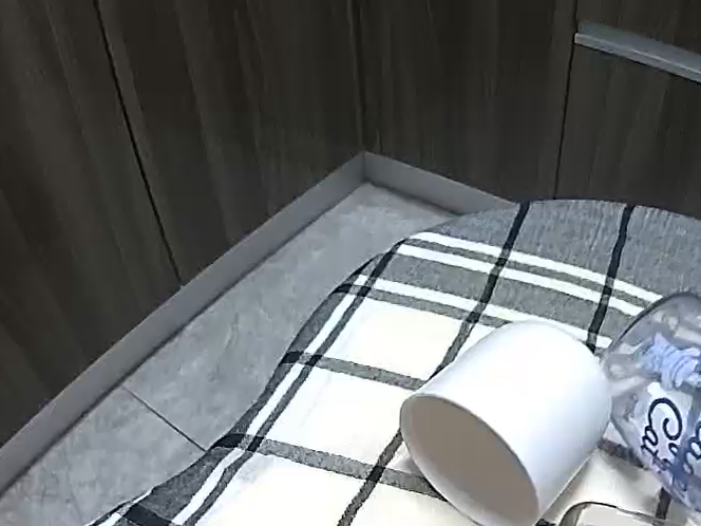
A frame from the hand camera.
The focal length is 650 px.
What's the actual width across the white cup at (511, 418)? I need it in metres.
=> 0.083 meters
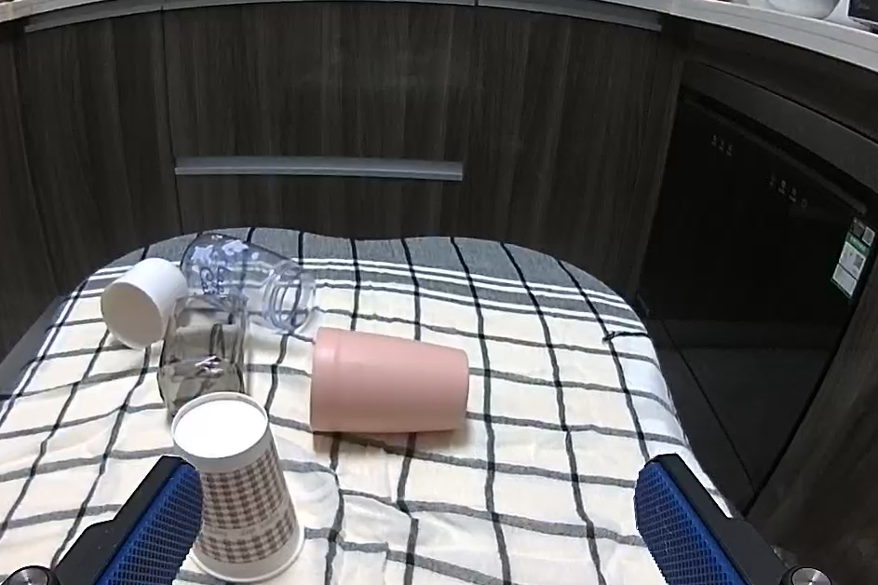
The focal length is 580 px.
What's the actual width across the pink cup at (371, 384)? I need it in metres.
=> 0.065 meters
